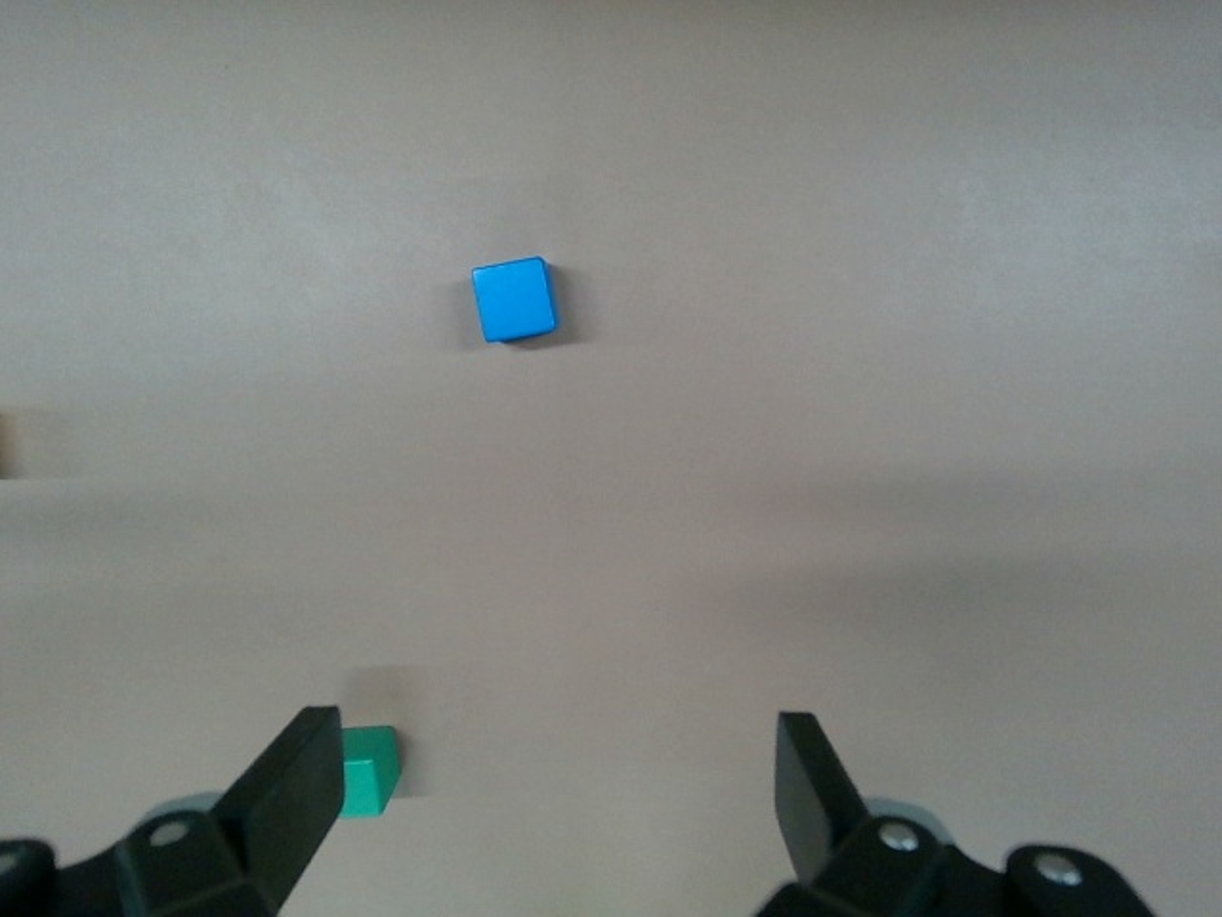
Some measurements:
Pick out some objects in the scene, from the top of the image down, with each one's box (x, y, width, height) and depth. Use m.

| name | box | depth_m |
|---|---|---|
| blue cube | [472, 256, 86, 86] | 0.495 |
| teal cube | [340, 726, 61, 92] | 0.569 |

